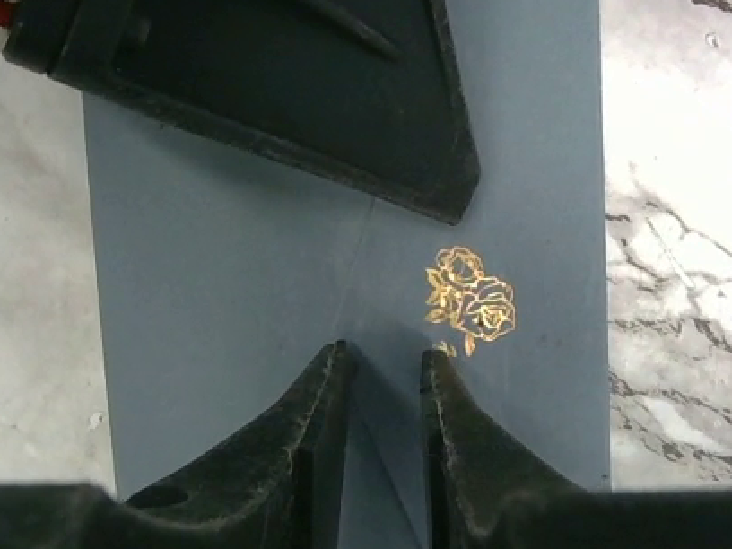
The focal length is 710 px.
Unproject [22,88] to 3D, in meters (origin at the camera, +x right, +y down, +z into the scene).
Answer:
(-0.074, -0.040, 0.156)

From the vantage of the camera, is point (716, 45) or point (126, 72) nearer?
point (126, 72)

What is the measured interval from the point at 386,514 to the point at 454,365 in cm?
3.7

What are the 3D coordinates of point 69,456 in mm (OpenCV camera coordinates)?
(-67, 41, 163)

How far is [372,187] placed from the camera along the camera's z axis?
125 millimetres

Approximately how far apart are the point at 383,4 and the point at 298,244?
56 millimetres

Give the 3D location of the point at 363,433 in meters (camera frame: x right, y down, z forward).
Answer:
(0.000, 0.035, 0.154)

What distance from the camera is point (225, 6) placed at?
99 mm

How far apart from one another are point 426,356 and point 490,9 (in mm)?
73

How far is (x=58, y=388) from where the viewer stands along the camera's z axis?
16.1 centimetres

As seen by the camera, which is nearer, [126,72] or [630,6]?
[126,72]

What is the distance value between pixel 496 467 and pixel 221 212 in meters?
0.09

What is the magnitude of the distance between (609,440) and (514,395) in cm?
2.4

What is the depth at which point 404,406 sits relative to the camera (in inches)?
5.99

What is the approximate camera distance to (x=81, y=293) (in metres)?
0.16

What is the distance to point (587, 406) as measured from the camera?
0.493ft

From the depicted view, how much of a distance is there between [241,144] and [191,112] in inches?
0.42

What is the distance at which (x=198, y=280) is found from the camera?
15.4cm

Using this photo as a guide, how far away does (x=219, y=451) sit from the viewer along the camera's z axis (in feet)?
0.32

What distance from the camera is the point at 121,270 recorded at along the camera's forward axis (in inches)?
6.15
